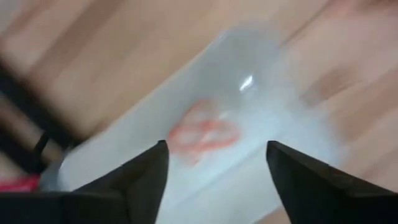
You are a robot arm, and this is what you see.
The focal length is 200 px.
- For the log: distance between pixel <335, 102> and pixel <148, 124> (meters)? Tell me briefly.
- Taking depth into account, pixel <335, 102> and pixel <148, 124> are 0.223 meters apart.
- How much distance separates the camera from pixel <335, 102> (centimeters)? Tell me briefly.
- In this image, the depth of pixel <335, 102> is roughly 23.7 centimeters.
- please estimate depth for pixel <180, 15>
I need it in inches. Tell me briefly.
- Relative to the camera, pixel <180, 15> sits at a depth of 8.5 inches.
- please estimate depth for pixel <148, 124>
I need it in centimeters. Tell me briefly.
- Pixel <148, 124> has a depth from the camera of 23.8 centimeters.
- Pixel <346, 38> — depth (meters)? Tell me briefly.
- The camera is separated from pixel <346, 38> by 0.222 meters.
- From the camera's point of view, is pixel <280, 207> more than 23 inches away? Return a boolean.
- False
